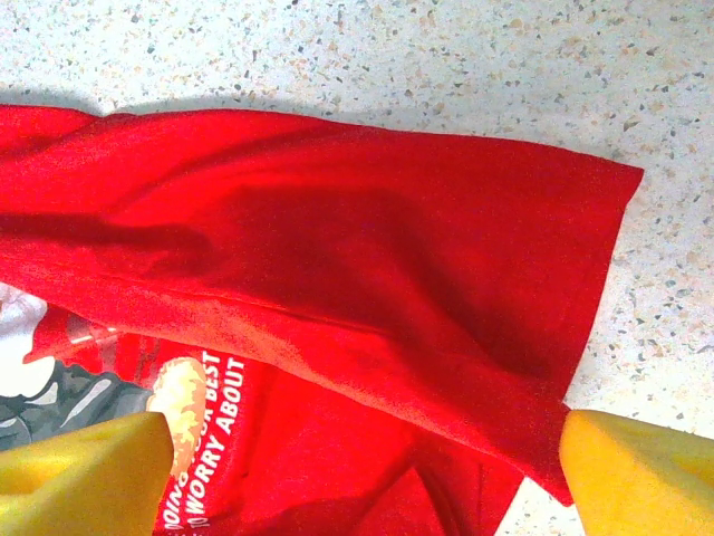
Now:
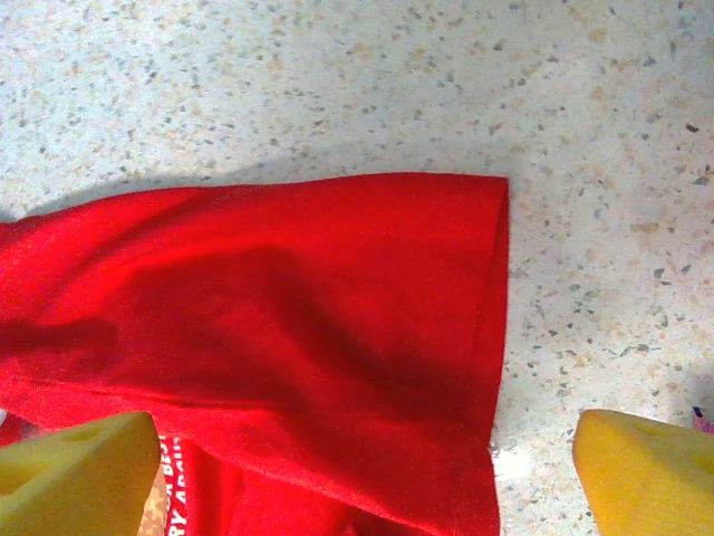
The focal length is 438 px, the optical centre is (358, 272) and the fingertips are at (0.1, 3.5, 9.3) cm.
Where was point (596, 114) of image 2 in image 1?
out of view
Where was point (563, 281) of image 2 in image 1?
[661, 276]
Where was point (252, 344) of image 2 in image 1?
[363, 275]
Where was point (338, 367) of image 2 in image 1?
[445, 313]
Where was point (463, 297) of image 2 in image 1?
[566, 273]
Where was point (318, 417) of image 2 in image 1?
[430, 353]
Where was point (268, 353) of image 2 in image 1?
[380, 286]
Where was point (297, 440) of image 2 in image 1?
[411, 370]
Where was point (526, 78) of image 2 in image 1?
[670, 86]
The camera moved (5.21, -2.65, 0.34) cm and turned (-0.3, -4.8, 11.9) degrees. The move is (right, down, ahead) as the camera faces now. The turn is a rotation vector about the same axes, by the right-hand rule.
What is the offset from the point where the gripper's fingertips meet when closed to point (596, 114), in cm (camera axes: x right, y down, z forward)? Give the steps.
In image 1: out of view, so can't triangulate
Depth by eye: about 13.4 cm
Right of the camera = (x - centre x) * depth / focal length = (596 - 358) * 13.4 / 438 = 7.3 cm
Down from the camera = (y - centre y) * depth / focal length = (114 - 272) * 13.4 / 438 = -4.8 cm
Offset = (right, down, depth) - fingertips = (7.3, -4.8, 13.4) - (0.1, 3.5, 9.3) = (7.2, -8.3, 4.1) cm
Between the fingers? no
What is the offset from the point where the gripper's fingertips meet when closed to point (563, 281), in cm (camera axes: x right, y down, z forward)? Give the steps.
In image 1: (661, 276)
Lens distortion: small
With the camera's turn undone = (661, 276) rotated by (0.3, 4.8, -11.9) degrees = (712, 203)
Disparity in x = 712 - 563 = 149 px
Pixels from centre = 712 - 358 = 354 px
Depth = (focal length * move right - pixels from centre * move ahead) / disparity = (438 * 5.21 - 354 * 0.34) / 149 = (2281.98 - 120.36) / 149 = 2161.62 / 149 = 14.5 cm
Right of the camera = (x - centre x) * depth / focal length = (563 - 358) * 14.5 / 438 = 6.8 cm
Down from the camera = (y - centre y) * depth / focal length = (281 - 272) * 14.5 / 438 = 0.3 cm
Offset = (right, down, depth) - fingertips = (6.8, 0.3, 14.5) - (0.1, 3.5, 9.3) = (6.7, -3.2, 5.2) cm
Between the fingers? no
